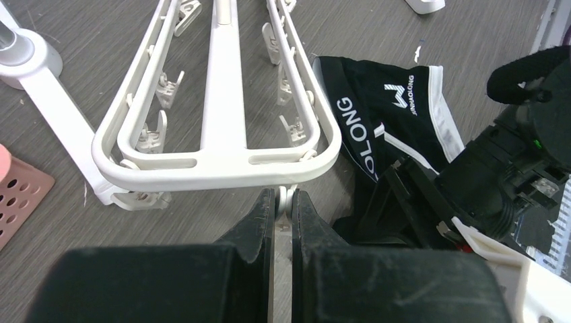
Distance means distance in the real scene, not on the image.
Give an estimate of the distance between pixel (149, 19) and pixel (17, 15).
around 0.141m

Based on this photo, what's the distance between pixel (25, 114) and pixel (74, 57)?
around 0.081m

Pixel (25, 114) — depth?
around 0.299m

How much further away from here is pixel (98, 224) than pixel (167, 16)?
around 0.058m

What depth does the camera see pixel (17, 15) at?
around 0.329m

What's the camera's distance to pixel (549, 203)?
around 0.186m

what's the real distance pixel (549, 203) to pixel (98, 224)
around 0.368m

